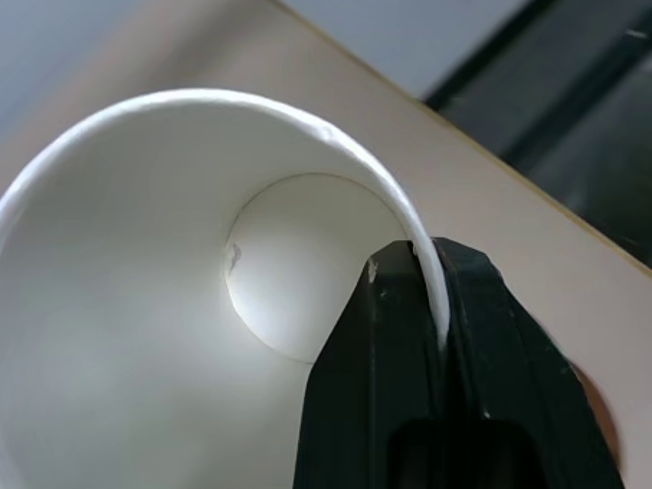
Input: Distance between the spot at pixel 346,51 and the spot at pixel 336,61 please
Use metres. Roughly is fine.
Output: About 0.01 metres
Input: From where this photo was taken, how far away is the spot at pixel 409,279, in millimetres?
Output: About 75 millimetres
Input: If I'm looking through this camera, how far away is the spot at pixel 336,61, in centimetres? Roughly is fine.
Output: About 43 centimetres
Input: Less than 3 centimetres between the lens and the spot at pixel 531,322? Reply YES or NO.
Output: NO
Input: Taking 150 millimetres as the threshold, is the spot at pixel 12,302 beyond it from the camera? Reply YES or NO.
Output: NO
